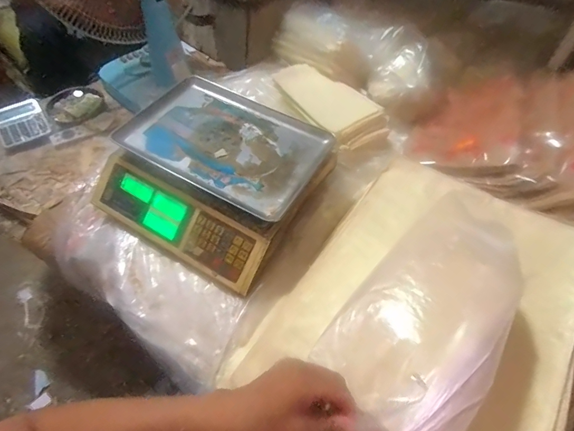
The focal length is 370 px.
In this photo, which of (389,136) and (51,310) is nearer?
(389,136)

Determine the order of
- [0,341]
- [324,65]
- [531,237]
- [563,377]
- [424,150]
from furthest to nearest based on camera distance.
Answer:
[0,341]
[324,65]
[424,150]
[531,237]
[563,377]

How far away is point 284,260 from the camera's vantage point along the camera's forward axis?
628mm

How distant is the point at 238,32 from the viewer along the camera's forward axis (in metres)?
0.954

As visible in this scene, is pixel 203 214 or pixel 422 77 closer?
pixel 203 214

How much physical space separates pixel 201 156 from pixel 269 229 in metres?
0.178

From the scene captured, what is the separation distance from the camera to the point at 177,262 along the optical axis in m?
0.612

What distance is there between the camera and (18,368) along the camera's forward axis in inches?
39.70

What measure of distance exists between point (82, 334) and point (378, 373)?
94.2cm

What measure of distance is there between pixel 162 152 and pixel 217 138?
10.1 centimetres

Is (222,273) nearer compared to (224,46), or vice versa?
(222,273)

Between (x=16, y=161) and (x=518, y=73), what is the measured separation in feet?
3.568

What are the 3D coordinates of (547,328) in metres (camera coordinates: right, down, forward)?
(0.338, 0.148, 0.500)

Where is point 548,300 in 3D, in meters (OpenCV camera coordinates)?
(0.356, 0.116, 0.523)

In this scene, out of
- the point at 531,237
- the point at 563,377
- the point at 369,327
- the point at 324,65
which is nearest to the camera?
the point at 369,327

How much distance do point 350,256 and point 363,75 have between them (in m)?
0.480

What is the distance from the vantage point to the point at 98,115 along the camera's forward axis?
0.869m

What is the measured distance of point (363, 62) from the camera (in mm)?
831

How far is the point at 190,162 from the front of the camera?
2.036 ft

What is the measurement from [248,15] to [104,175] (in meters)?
0.541

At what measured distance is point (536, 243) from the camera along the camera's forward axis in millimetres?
586

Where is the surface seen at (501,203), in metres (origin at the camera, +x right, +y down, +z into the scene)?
(0.361, -0.020, 0.643)

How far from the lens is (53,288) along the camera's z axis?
1.058 metres
